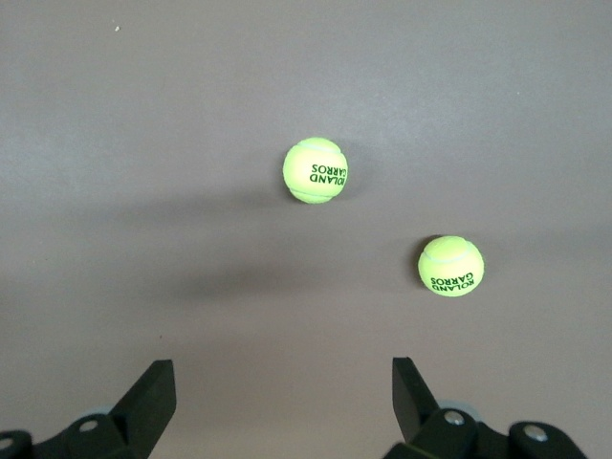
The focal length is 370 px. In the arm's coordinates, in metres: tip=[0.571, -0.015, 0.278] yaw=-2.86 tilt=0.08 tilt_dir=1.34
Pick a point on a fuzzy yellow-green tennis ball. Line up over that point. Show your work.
Fuzzy yellow-green tennis ball: at (316, 167)
Going straight down, the gripper lands at: (305, 238)
Offset right in the image ≈ 0.013 m
Offset up in the image ≈ 0.083 m
Image right, in the arm's axes = (cos(yaw), sin(yaw)) = (cos(-2.86), sin(-2.86)) = (-0.961, -0.278)
Image up, in the arm's axes = (-sin(yaw), cos(yaw)) = (0.278, -0.961)
Move = offset right * image right + offset up * image up = 0.013 * (-0.961, -0.278) + 0.083 * (0.278, -0.961) = (0.011, -0.083) m
New position = tip + move = (0.571, -0.015) + (0.011, -0.083) = (0.582, -0.098) m
Distance to move = sqrt(0.011^2 + (-0.083)^2) = 0.084 m
Lined up to begin with (within 0.02 m)? 0.084 >= 0.02, so no
